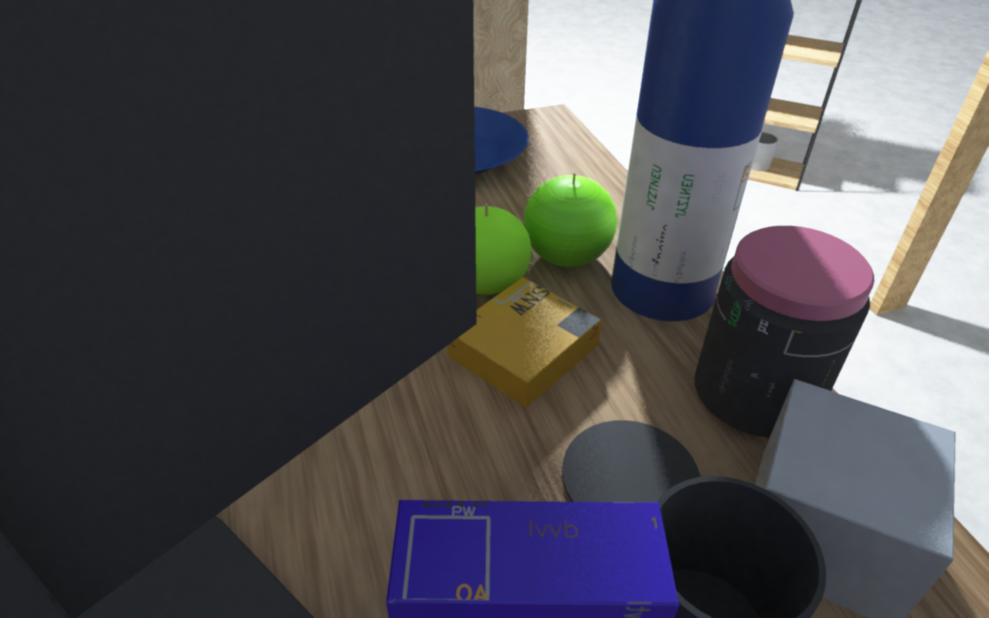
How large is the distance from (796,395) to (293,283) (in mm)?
295

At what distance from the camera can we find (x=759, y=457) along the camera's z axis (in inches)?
18.50

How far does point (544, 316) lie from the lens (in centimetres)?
53.4

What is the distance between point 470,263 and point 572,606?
0.20m

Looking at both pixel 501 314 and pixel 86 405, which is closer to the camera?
pixel 86 405

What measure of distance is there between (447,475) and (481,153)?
0.42m

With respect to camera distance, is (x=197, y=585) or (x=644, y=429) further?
(x=644, y=429)

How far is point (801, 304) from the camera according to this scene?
406 millimetres

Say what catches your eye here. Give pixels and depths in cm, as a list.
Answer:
- box (866, 495): 36.3 cm
- jar (780, 322): 41.7 cm

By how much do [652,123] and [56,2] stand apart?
0.37m

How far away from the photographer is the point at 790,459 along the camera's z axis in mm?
380

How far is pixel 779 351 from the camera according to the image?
427 millimetres

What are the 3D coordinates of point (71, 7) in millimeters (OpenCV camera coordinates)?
(-112, -80, 188)

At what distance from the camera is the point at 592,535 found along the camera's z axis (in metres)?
0.24

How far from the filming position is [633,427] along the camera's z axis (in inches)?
19.02

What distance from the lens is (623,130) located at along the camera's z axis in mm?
2714

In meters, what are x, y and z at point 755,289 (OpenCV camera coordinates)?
(0.155, -0.012, 0.420)

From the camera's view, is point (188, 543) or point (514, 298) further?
point (514, 298)
